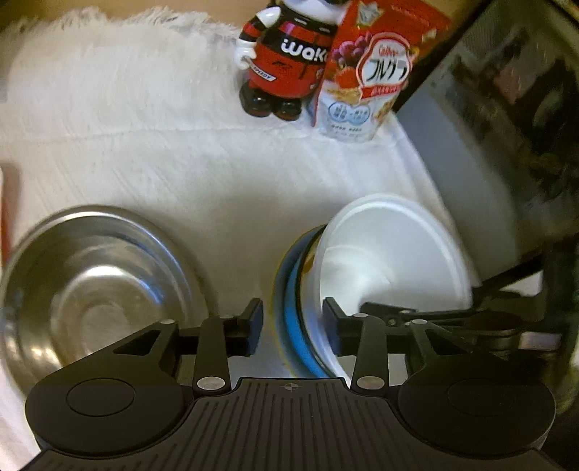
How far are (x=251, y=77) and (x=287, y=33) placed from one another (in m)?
0.083

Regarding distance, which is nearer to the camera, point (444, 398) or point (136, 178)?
point (444, 398)

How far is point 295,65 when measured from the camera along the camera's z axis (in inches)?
10.46

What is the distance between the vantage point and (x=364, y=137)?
389 millimetres

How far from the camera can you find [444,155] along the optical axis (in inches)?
14.15

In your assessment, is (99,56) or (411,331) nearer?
(411,331)

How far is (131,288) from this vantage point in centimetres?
19.7

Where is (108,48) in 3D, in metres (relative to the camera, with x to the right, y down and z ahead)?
(-0.230, -0.239, 0.216)

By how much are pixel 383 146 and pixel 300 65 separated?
215 mm

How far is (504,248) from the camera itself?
0.279 metres

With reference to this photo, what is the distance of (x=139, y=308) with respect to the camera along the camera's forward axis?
0.196 meters

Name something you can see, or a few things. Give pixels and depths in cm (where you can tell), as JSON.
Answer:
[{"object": "blue-rimmed bowl", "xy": [291, 311]}, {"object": "steel bowl", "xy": [90, 283], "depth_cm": 18.1}, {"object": "cereal bag", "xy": [366, 79], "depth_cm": 28.9}, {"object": "white bowl", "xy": [391, 253]}, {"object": "fluffy white cloth", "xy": [180, 163], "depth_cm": 27.2}]

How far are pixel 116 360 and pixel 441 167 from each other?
0.443 m

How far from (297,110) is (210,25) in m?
0.186

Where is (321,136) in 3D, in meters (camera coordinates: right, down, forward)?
(0.044, -0.148, 0.376)

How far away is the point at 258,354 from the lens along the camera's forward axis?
0.729 ft

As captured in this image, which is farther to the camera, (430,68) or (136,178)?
(430,68)

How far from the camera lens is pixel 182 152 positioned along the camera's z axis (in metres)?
0.278
